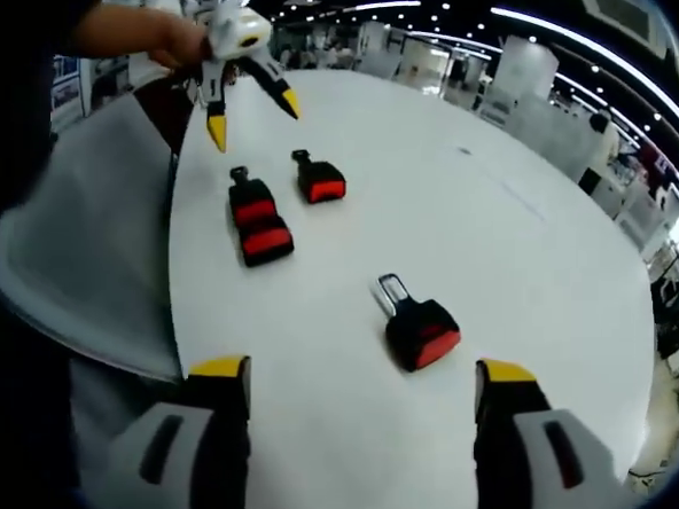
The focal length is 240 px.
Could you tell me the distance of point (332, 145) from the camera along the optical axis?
433 mm

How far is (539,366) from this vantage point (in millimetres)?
170

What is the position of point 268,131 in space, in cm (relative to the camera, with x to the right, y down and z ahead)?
(-15.8, -27.1, 47.2)

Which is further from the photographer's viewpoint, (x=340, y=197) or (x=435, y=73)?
(x=435, y=73)

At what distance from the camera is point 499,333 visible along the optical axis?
0.20m

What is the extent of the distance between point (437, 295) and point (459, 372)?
81 millimetres

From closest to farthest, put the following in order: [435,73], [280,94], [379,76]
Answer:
1. [280,94]
2. [379,76]
3. [435,73]

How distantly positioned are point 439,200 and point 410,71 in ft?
16.90

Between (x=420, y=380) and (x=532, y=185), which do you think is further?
(x=532, y=185)

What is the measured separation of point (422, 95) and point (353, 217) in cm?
110.9

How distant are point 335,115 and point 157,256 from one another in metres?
0.55

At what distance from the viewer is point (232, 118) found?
548 millimetres

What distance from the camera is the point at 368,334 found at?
7.75 inches

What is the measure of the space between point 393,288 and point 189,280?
0.21 metres

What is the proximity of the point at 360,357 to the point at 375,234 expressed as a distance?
0.14m

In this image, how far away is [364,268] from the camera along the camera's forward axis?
0.24 meters

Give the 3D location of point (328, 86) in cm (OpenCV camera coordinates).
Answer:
(-5.8, -75.3, 90.2)

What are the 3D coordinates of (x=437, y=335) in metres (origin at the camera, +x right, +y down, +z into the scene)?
(0.072, 0.060, 0.163)

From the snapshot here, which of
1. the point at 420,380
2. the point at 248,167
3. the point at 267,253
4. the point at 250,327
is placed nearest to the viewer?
the point at 420,380

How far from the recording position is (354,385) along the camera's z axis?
0.548ft

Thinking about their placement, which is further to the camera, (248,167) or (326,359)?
(248,167)

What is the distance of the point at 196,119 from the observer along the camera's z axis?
56.8 centimetres

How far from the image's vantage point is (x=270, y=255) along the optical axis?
0.23m
